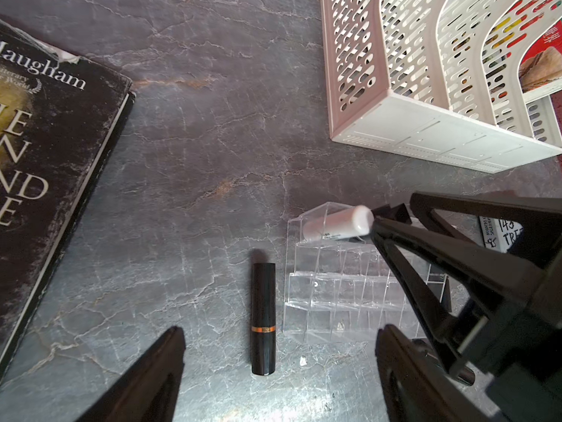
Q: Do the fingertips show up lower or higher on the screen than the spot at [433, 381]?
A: In the photo, the fingertips appear higher than the spot at [433, 381].
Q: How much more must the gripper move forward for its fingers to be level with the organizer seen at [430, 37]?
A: 0.256 m along the approach axis.
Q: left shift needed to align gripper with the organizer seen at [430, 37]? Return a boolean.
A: false
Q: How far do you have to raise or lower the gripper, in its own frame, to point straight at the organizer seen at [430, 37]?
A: It's 0.107 m up.
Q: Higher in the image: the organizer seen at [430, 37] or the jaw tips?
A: The organizer seen at [430, 37] is higher in the image.
